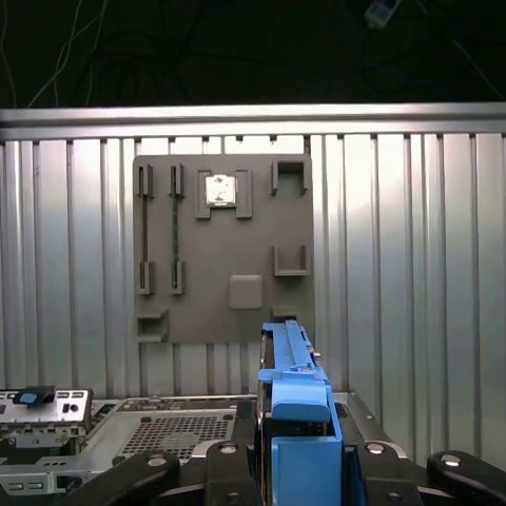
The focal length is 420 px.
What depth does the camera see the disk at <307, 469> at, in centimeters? 11.8 centimeters.
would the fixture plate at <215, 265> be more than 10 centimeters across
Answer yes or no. Yes.
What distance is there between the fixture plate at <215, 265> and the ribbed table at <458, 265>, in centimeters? 28.8 centimeters.
